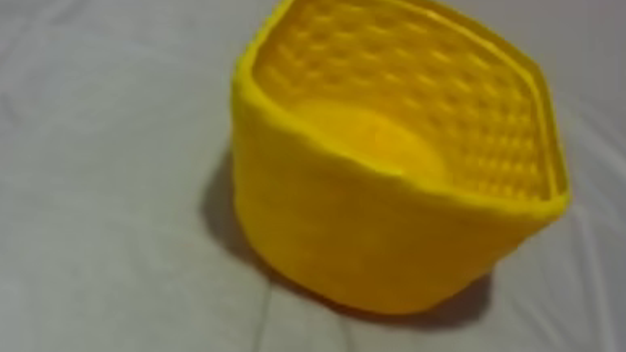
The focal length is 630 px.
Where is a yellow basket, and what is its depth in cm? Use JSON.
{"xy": [401, 180], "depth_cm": 26.2}
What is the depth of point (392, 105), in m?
0.468
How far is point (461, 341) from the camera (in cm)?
35.5
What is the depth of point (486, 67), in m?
0.429
